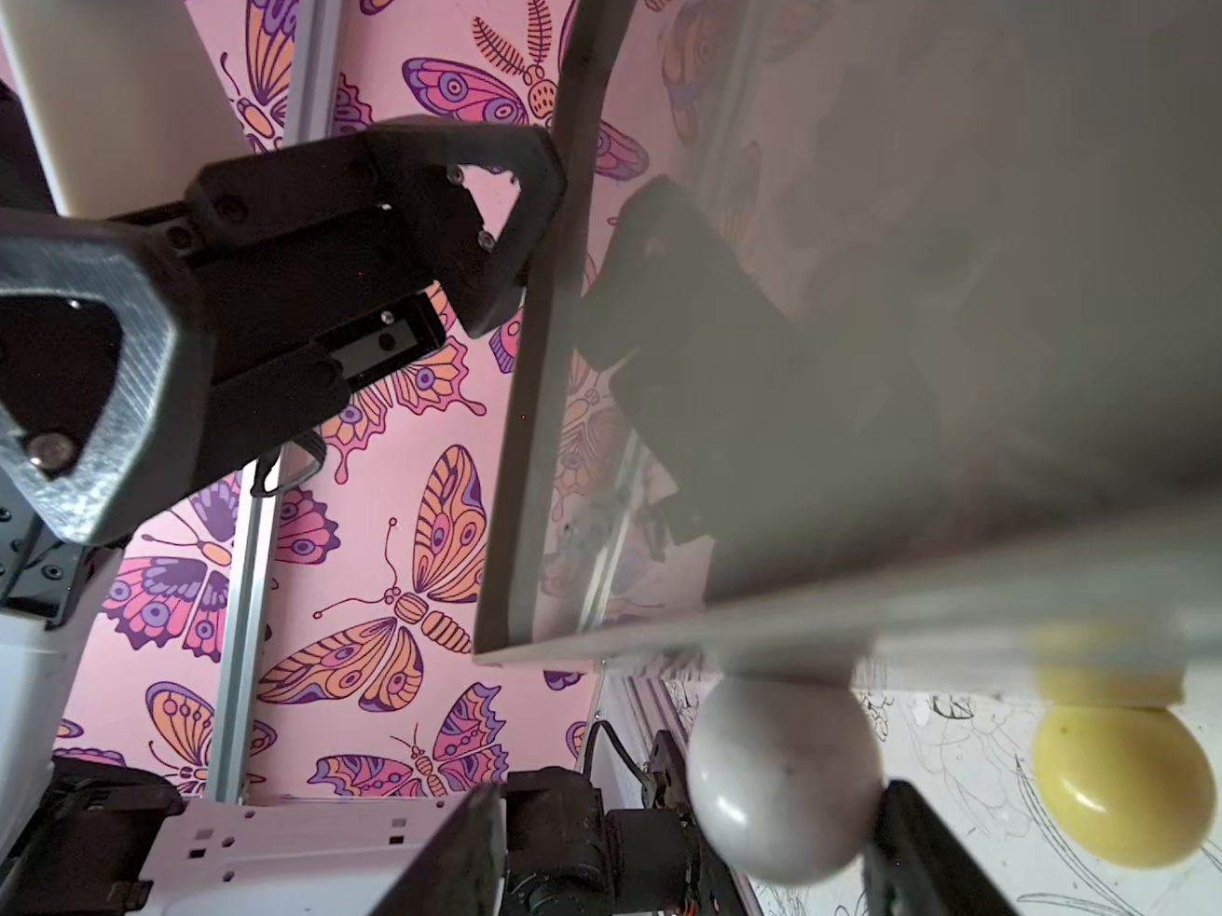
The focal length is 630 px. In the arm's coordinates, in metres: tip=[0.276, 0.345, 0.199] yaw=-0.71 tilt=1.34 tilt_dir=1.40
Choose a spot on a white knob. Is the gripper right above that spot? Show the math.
White knob: pixel (778, 778)
Going straight down, the gripper lands at: (1195, 829)
Error right in the image: about 0.025 m (measured in the arm's xy plane; from this camera angle, the point appears left of the landing spot)
Error up in the image: about 0.003 m
Image right, in the arm's axes = (cos(yaw), sin(yaw)) = (cos(-0.71), sin(-0.71)) = (0.758, -0.652)
Image up, in the arm's axes = (-sin(yaw), cos(yaw)) = (0.652, 0.758)
Move = error right * image right + error up * image up = 0.025 * (0.758, -0.652) + 0.003 * (0.652, 0.758) = (0.021, -0.014) m
New position = tip + move = (0.276, 0.345) + (0.021, -0.014) = (0.297, 0.331) m
Distance to move = sqrt(0.021^2 + (-0.014)^2) = 0.025 m
Lined up (within 0.02 m)? 0.025 >= 0.02, so no
